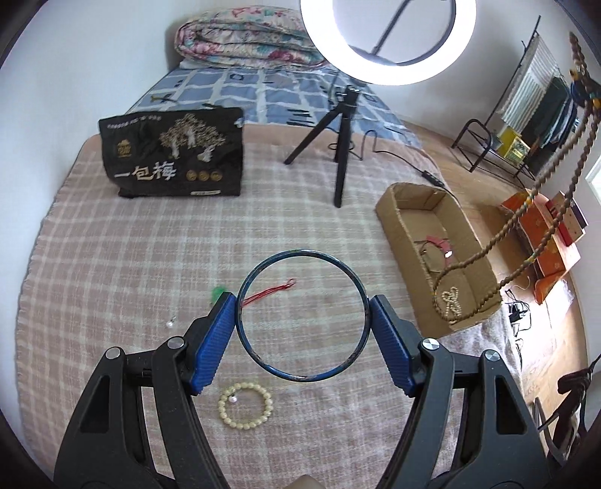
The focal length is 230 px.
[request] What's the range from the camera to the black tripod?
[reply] 35.3 cm
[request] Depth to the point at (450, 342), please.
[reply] 28.7 cm
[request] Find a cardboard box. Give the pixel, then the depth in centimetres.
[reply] (406, 196), 40.0 cm
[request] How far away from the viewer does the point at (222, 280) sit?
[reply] 28.1 cm
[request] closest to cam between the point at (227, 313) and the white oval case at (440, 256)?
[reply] I can't find the white oval case in this picture.
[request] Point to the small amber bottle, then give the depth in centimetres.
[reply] This photo doesn't show any small amber bottle.
